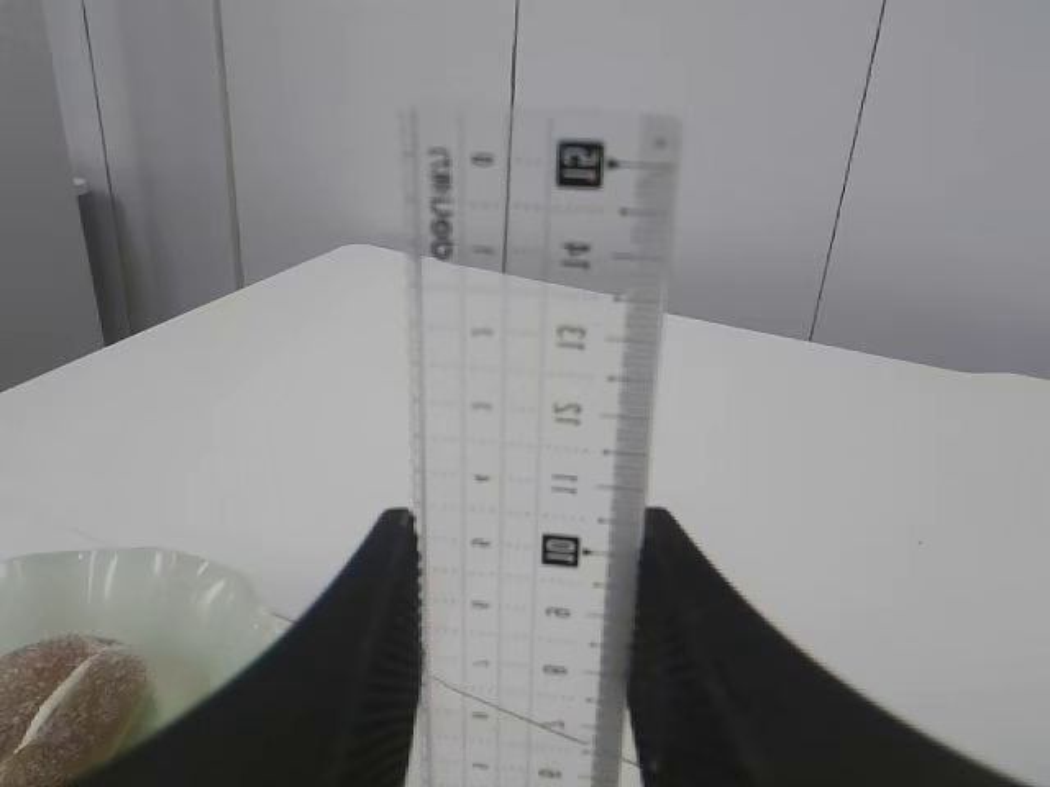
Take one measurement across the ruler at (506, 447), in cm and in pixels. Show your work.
Real span ≈ 3.0 cm
Opposite edges: (414, 447), (648, 447)
Apparent span = 648 − 414 = 234 px
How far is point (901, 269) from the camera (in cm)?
88.7
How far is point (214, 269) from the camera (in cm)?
134.5
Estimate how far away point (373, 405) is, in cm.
70.3
